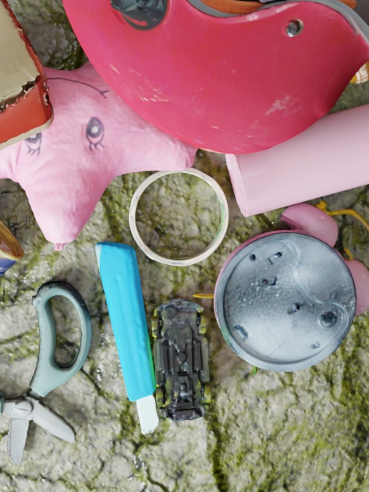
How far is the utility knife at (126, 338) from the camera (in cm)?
62.5
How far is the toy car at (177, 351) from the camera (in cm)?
62.4
